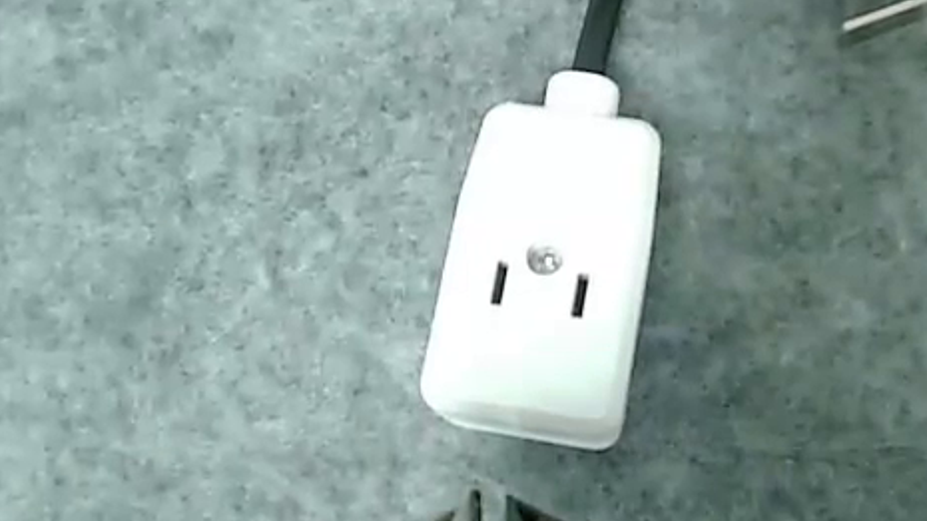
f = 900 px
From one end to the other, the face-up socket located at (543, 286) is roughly 0.06 meters.
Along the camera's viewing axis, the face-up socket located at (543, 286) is 0.13 meters out.
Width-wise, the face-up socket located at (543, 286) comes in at 0.03 meters.
